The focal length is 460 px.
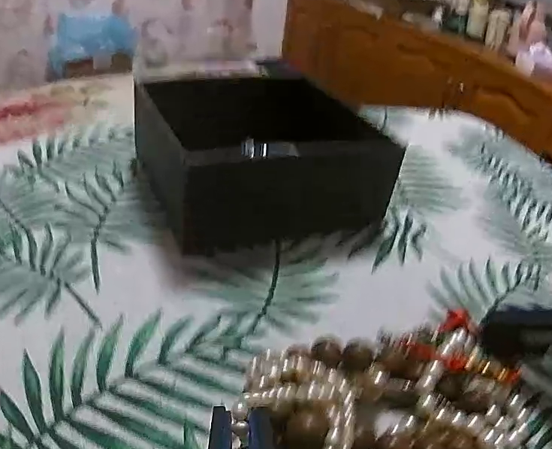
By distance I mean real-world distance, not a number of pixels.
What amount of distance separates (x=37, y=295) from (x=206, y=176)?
0.323 ft

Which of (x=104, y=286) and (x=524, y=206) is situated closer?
(x=104, y=286)

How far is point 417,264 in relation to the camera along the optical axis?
261mm

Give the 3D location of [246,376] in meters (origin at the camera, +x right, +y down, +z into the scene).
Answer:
(-0.011, 0.060, 0.175)

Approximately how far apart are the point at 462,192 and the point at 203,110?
0.21 metres

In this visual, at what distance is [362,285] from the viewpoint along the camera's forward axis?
238 mm

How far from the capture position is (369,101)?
1.88 m

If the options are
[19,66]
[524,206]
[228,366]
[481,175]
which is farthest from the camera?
[19,66]

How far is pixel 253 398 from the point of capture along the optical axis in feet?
0.51

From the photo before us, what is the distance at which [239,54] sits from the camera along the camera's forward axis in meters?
2.23

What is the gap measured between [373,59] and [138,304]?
1.82m

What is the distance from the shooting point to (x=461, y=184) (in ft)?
1.19

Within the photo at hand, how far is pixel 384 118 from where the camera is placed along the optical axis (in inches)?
17.77

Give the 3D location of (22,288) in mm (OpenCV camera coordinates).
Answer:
(-124, 28, 201)

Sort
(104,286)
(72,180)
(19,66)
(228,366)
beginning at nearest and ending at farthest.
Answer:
(228,366)
(104,286)
(72,180)
(19,66)

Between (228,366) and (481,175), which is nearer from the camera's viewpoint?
(228,366)

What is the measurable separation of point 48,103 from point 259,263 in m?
1.15

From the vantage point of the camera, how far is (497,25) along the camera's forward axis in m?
1.55

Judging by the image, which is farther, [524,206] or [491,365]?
[524,206]

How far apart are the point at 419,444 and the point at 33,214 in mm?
239

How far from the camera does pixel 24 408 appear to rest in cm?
14.8

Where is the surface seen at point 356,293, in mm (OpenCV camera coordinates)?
(41, 34, 231)

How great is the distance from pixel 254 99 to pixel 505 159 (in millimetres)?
273
